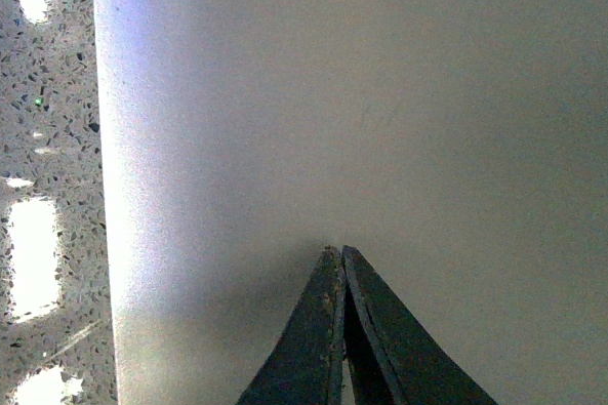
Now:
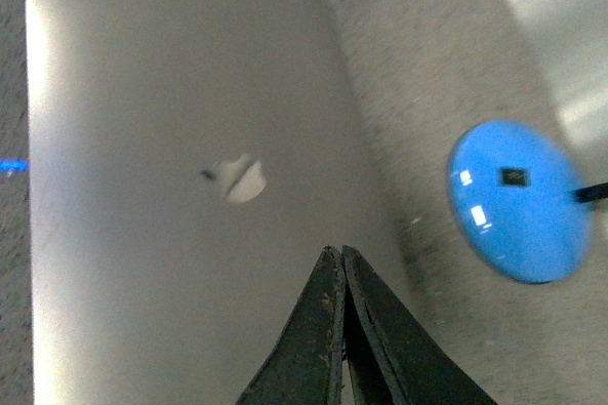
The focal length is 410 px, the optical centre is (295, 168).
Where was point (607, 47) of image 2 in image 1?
out of view
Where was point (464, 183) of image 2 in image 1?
out of view
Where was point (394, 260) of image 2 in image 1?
out of view
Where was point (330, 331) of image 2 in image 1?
on the gripper
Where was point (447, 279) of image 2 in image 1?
out of view
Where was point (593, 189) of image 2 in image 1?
out of view
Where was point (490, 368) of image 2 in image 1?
out of view
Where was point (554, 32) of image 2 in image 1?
out of view
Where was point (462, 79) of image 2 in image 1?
out of view
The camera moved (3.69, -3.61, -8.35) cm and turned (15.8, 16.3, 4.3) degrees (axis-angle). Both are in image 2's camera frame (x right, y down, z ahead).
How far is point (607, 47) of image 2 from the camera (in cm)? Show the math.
Same point in image 1: out of view, so can't triangulate
Depth ≈ 39.6 cm
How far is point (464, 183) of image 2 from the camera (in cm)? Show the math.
Same point in image 1: out of view, so can't triangulate
Depth ≈ 31.6 cm
